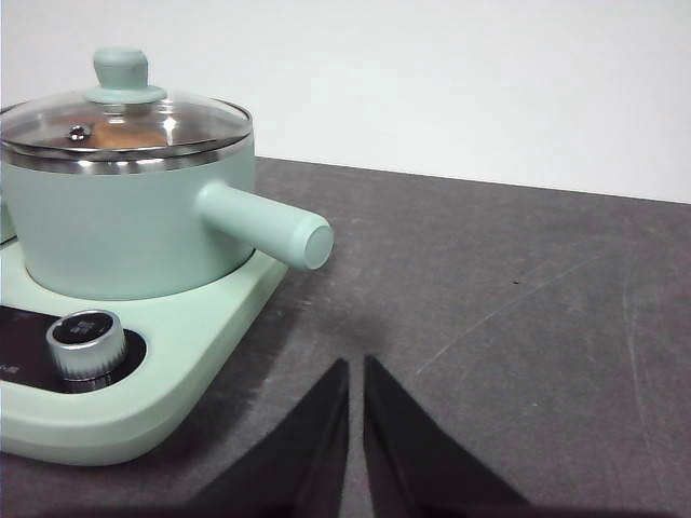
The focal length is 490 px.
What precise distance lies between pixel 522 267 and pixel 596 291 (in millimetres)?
70

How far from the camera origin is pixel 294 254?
0.823 feet

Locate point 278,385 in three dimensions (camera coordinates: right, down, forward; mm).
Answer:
(-50, 84, 320)

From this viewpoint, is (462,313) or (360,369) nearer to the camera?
(360,369)

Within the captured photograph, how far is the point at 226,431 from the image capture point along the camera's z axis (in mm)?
284

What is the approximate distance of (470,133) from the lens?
698mm

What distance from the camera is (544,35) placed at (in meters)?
0.626

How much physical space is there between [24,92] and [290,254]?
0.769 meters

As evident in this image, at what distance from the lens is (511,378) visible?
340mm

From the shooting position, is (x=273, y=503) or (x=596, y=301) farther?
(x=596, y=301)

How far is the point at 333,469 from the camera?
0.093 m

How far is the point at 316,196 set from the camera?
628 millimetres

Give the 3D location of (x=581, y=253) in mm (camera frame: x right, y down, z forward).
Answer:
(243, -5, 524)

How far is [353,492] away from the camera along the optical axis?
9.98 inches

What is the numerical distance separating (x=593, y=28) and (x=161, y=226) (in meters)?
0.591

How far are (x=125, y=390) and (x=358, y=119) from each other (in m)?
0.567

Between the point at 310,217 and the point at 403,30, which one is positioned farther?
the point at 403,30
